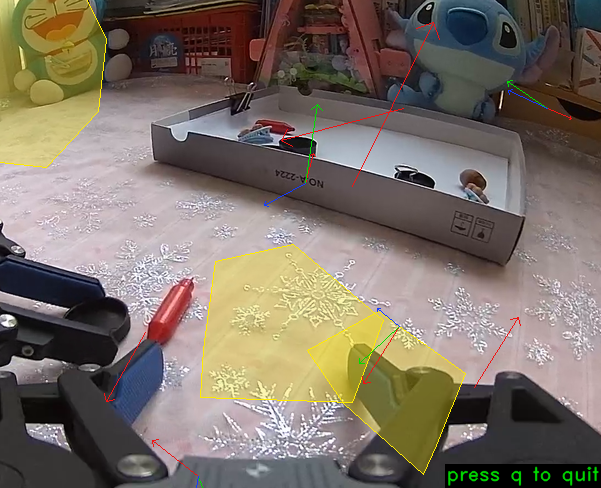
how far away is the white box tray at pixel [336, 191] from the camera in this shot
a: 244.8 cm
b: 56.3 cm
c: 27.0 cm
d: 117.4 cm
c: 27.0 cm
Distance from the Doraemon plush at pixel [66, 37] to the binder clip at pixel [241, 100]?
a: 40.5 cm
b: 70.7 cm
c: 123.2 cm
a: 40.5 cm
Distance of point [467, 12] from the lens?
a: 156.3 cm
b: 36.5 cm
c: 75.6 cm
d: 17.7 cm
b: 36.5 cm
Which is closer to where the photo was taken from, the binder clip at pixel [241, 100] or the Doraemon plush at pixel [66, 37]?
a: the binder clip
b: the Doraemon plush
a: the binder clip
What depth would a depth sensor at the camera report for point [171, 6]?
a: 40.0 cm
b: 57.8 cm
b: 57.8 cm
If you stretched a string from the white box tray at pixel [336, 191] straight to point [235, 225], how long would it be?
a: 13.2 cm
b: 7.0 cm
b: 7.0 cm
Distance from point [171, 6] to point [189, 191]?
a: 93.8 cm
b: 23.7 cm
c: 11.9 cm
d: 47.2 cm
d: 47.2 cm
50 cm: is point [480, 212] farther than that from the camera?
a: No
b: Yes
a: No
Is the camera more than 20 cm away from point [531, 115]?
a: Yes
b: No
a: Yes
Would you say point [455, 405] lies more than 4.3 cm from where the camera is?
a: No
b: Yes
b: Yes
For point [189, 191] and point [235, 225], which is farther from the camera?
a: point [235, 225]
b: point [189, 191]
b: point [189, 191]
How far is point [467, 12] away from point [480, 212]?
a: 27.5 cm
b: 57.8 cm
a: 27.5 cm
